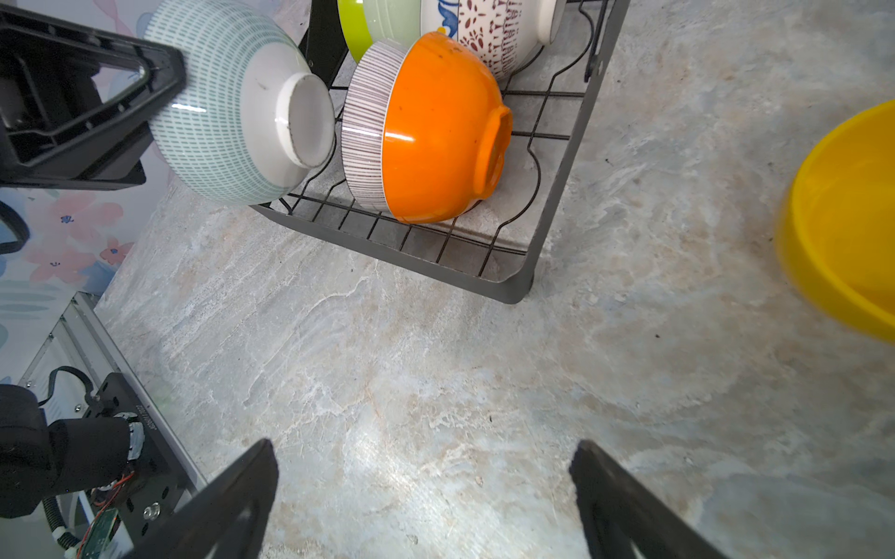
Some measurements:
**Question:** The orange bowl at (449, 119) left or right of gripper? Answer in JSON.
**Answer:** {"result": "right"}

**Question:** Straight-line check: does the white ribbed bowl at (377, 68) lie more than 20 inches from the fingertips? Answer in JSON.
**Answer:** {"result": false}

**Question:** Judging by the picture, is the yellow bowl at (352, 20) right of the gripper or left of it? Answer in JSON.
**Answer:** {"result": "left"}

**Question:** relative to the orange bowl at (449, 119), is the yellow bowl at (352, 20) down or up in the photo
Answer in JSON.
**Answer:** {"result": "up"}

